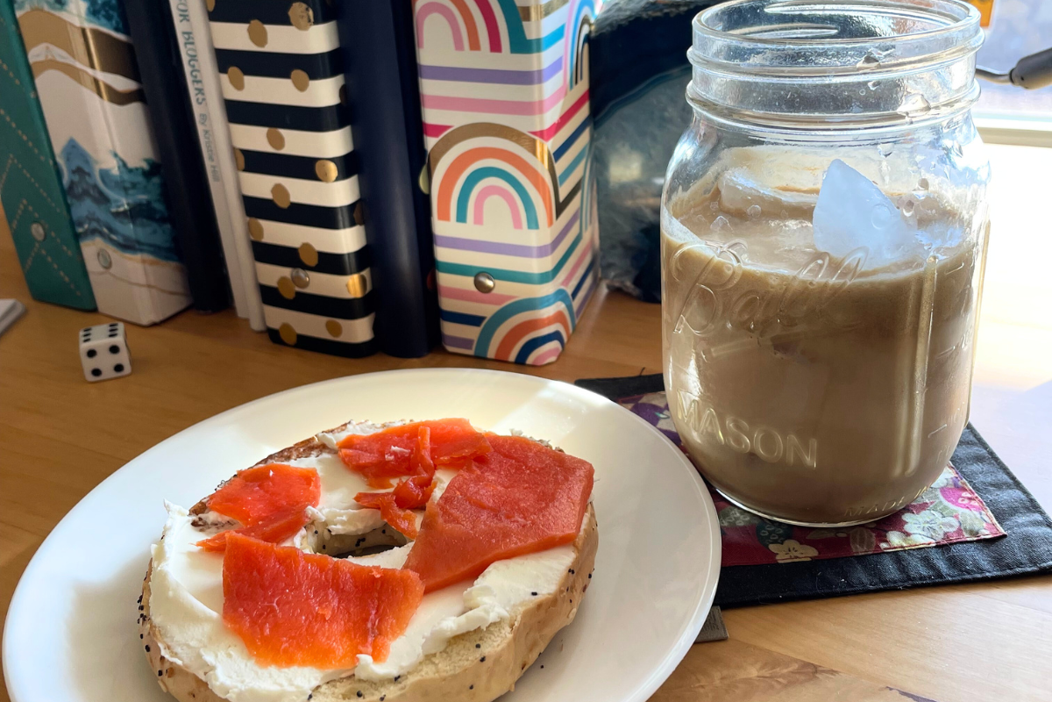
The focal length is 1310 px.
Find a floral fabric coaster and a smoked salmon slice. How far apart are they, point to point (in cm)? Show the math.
Floral fabric coaster: at (817, 544), depth ≈ 33.8 cm
Smoked salmon slice: at (314, 605), depth ≈ 29.4 cm
Offset across the image ≈ 12.3 cm
Depth offset = 33.8 − 29.4 = 4.4 cm
Distance = √(offset across the image² + depth offset²) = √(12.3² + 4.4²) = 13.1 cm
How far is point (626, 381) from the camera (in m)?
0.42
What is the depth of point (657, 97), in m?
0.43
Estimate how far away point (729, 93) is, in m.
0.32
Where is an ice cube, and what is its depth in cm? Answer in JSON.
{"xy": [861, 219], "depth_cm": 30.3}
